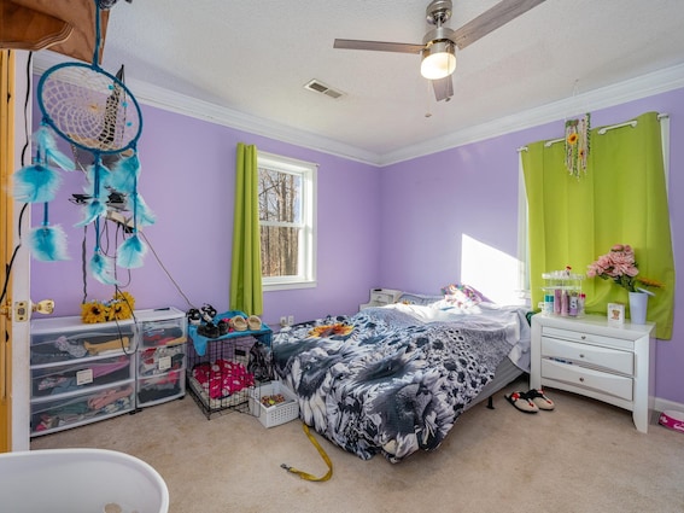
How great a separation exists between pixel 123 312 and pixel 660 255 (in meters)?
4.04

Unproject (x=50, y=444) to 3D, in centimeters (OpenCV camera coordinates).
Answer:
(-176, 113, 183)

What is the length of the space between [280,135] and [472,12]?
219 centimetres

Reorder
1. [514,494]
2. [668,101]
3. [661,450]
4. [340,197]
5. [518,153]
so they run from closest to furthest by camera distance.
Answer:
[514,494], [661,450], [668,101], [518,153], [340,197]

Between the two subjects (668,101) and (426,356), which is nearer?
(426,356)

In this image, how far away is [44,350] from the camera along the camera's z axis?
1.93 metres

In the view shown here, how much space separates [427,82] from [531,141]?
4.42 ft

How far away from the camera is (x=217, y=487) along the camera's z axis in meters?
1.59

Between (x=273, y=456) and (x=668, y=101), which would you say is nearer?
(x=273, y=456)

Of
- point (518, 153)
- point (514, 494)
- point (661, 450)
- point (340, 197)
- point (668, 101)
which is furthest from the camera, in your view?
point (340, 197)

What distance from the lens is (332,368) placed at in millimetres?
2066

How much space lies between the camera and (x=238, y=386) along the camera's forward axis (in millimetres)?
2457

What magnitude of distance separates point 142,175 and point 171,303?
1.13 metres

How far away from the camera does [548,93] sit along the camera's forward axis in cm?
285

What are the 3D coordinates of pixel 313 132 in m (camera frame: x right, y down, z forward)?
(-0.35, -1.46, 3.72)

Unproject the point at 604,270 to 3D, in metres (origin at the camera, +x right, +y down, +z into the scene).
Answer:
(2.08, 0.11, 2.62)

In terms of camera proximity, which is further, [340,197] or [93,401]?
[340,197]

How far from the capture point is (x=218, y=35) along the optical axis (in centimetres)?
201

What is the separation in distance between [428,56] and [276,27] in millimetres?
962

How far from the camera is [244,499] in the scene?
1521 mm

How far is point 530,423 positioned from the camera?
7.55 ft

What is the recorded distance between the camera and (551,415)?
241cm

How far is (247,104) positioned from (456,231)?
2614 millimetres
